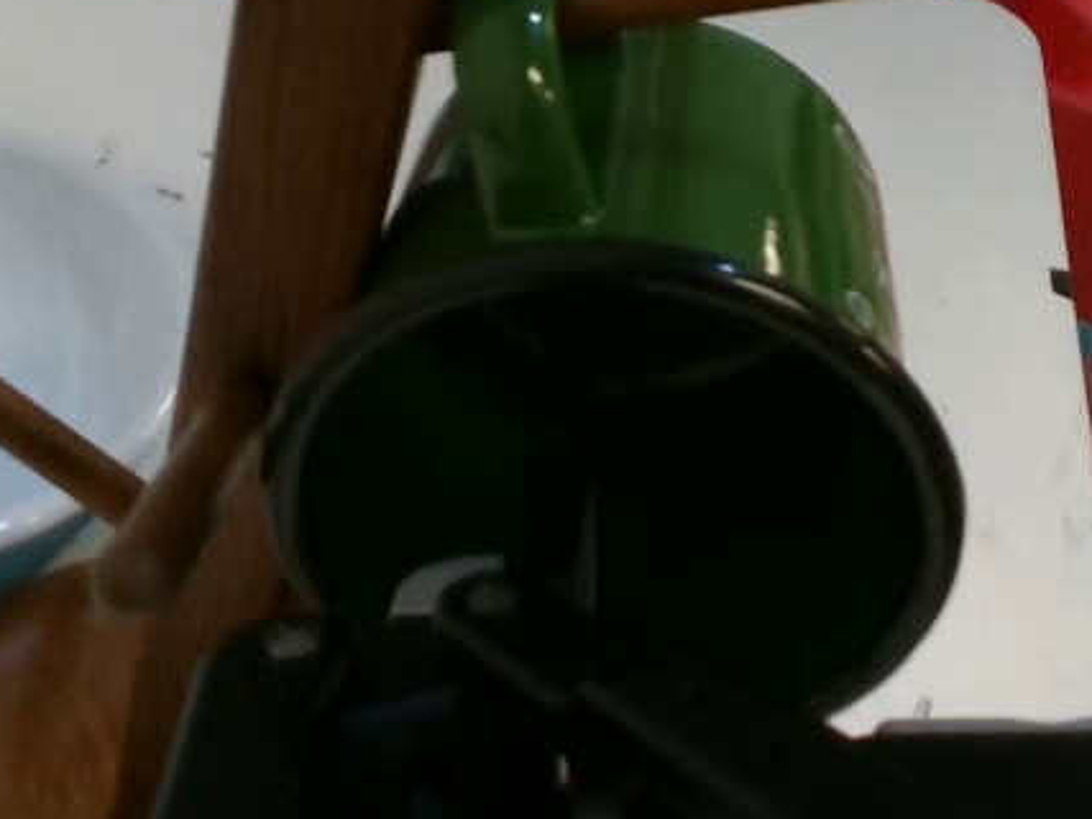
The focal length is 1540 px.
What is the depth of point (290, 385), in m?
0.19
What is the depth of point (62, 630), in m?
0.39
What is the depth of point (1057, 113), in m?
0.91
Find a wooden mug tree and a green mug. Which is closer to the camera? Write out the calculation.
Wooden mug tree: at (42, 710), depth ≈ 37.3 cm
Green mug: at (689, 285), depth ≈ 18.1 cm
Compare the depths: 18.1 < 37.3
Closer: green mug
